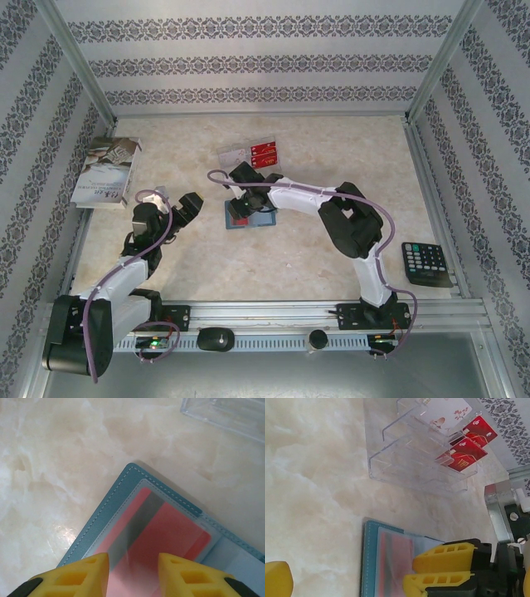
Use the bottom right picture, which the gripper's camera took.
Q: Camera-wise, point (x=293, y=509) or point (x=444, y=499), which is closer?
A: point (x=293, y=509)
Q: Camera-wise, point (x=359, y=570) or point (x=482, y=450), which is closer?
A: point (x=359, y=570)
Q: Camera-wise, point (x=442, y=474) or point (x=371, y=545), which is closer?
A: point (x=371, y=545)
